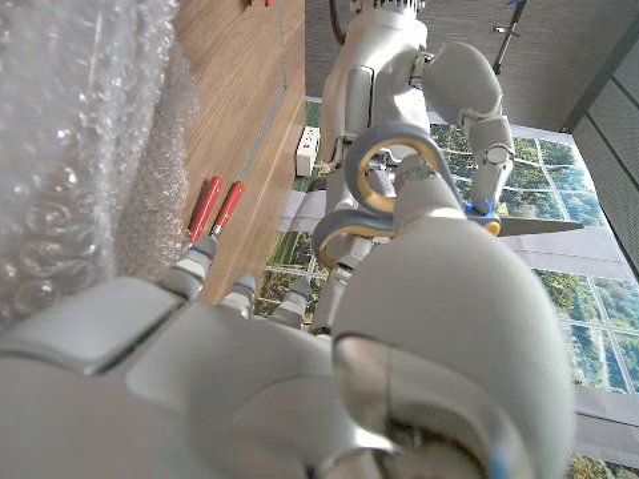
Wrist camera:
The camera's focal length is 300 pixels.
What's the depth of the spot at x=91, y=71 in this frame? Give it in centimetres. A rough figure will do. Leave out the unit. 10
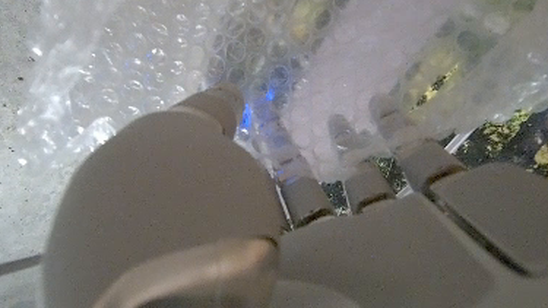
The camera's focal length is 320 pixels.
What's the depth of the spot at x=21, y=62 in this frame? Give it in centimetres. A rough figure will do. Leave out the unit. 65
